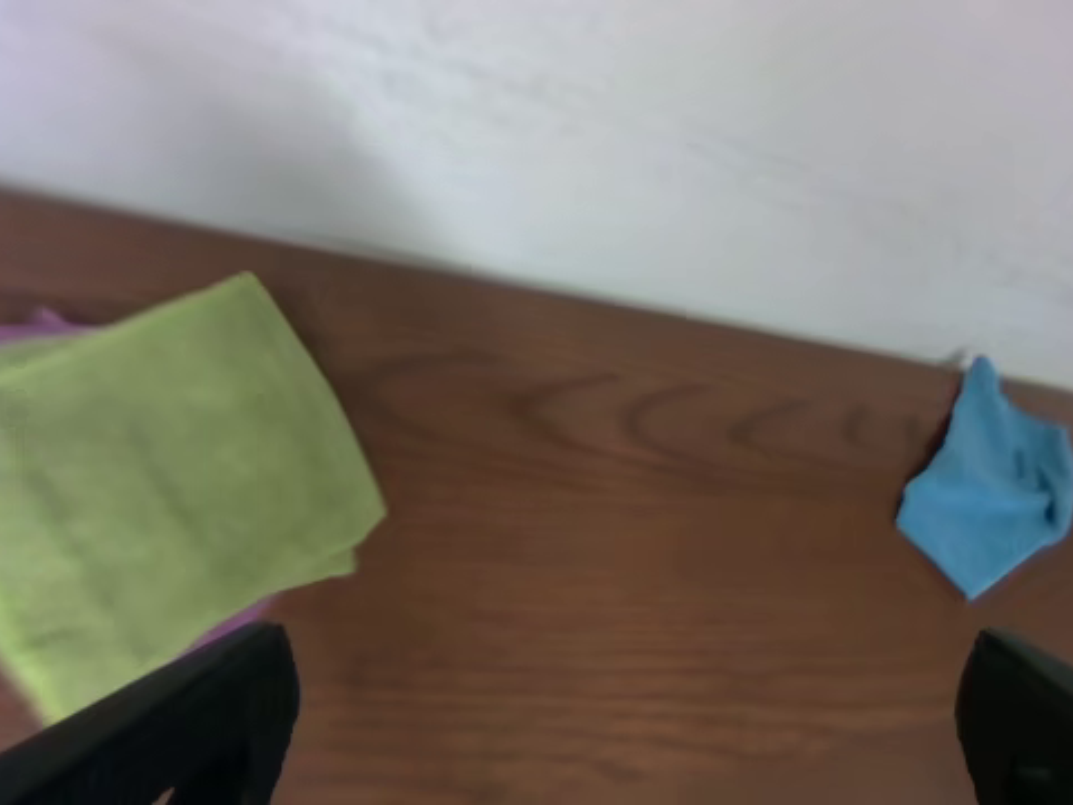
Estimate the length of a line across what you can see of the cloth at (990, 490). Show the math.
Real span ≈ 14.2 cm
Opposite edges: (941, 445), (1048, 543)
Apparent span = √((1048 - 941)² + (543 - 445)²) = 145 px
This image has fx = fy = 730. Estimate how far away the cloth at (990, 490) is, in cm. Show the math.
Distance from the camera = focal length × real span / apparent span = 730 × 14.2 / 145 = 71.5 cm
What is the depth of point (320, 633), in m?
0.402
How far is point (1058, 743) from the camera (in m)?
0.074
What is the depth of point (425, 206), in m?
0.524
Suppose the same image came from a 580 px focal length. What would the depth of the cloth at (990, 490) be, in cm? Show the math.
Distance from the camera = focal length × real span / apparent span = 580 × 14.2 / 145 = 56.8 cm
